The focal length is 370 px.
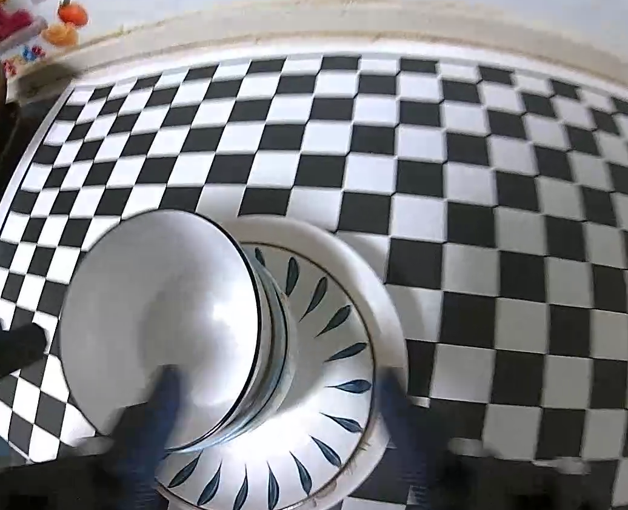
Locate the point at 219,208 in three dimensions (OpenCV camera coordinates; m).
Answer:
(-0.082, -0.042, 0.317)

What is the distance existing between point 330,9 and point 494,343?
38.0 cm

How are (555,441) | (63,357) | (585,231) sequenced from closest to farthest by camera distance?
(63,357) < (555,441) < (585,231)

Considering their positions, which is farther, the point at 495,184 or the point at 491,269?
the point at 495,184

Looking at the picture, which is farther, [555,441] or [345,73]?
[345,73]

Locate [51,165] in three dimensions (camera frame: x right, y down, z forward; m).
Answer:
(-0.347, -0.127, 0.400)

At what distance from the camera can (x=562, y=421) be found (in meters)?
0.20

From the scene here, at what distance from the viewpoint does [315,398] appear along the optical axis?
0.22 m

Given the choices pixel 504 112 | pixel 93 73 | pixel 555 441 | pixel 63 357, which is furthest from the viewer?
pixel 93 73

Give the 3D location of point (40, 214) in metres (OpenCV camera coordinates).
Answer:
(-0.335, -0.056, 0.368)

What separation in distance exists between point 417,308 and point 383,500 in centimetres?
13.5

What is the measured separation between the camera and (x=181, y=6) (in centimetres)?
38.9

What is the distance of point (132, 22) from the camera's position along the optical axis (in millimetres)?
413

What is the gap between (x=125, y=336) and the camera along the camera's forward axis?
16.2 centimetres

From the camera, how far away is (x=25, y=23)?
1.268 ft

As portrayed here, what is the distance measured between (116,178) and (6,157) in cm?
21.8

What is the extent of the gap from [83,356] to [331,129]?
276mm

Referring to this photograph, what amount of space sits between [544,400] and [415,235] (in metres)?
0.16

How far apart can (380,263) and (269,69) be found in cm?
26.1

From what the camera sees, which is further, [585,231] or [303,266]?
[585,231]

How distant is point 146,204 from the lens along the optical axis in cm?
33.5

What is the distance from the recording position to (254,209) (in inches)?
12.19

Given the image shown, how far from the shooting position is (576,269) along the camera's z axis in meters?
0.24
